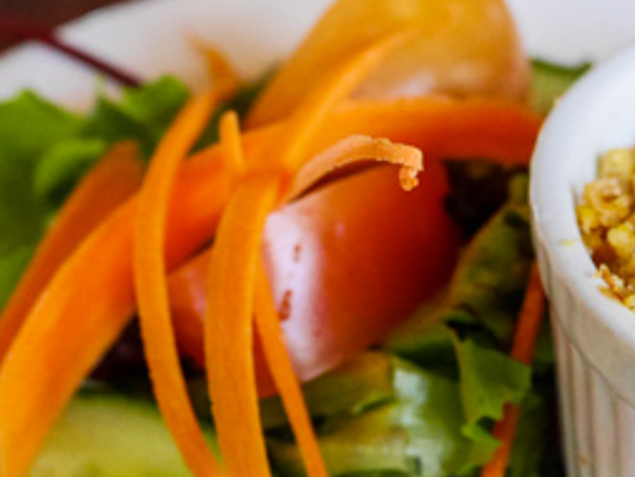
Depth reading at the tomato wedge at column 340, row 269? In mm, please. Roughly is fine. 205 mm.
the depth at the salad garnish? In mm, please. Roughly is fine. 209 mm.
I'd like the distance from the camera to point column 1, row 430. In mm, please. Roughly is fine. 190 mm.
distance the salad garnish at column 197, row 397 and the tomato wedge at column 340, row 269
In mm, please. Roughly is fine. 24 mm.
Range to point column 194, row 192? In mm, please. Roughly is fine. 207 mm.
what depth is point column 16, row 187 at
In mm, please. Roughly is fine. 232 mm.
